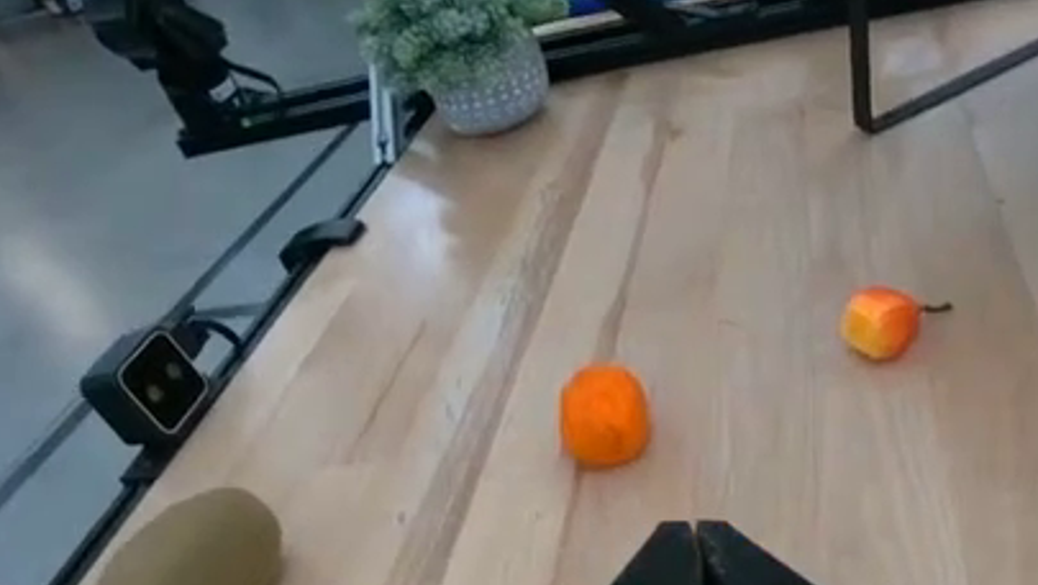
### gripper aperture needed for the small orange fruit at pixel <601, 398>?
about 3 cm

